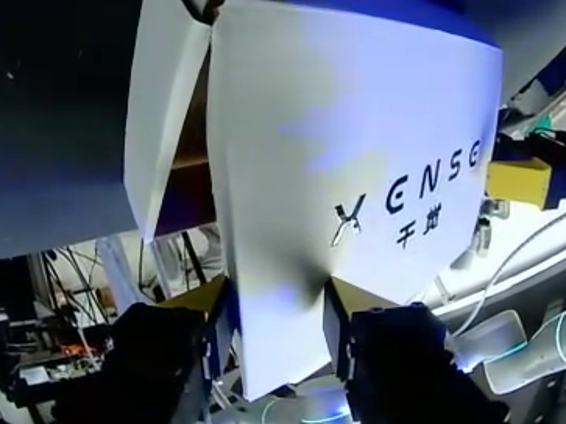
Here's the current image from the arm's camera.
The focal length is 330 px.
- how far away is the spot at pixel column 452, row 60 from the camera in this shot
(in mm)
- 121mm
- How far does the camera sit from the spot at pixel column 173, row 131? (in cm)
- 9.1cm
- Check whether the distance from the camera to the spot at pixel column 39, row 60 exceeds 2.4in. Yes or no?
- Yes
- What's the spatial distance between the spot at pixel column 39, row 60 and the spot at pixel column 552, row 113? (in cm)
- 469.1cm
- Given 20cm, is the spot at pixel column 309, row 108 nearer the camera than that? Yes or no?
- Yes
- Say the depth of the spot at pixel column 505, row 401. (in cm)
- 281.4cm
